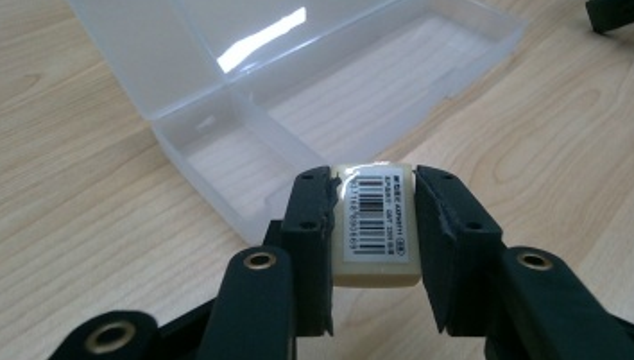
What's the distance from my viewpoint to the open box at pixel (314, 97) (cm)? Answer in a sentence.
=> The open box at pixel (314, 97) is at a depth of 21.5 centimeters.
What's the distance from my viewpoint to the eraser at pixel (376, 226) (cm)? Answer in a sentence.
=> The eraser at pixel (376, 226) is at a depth of 9.7 centimeters.
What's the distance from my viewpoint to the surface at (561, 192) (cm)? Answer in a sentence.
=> The surface at (561, 192) is at a depth of 17.3 centimeters.
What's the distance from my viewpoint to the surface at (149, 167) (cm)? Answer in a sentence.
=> The surface at (149, 167) is at a depth of 18.4 centimeters.
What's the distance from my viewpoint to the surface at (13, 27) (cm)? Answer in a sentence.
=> The surface at (13, 27) is at a depth of 26.1 centimeters.
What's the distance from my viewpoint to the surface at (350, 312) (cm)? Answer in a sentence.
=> The surface at (350, 312) is at a depth of 14.0 centimeters.
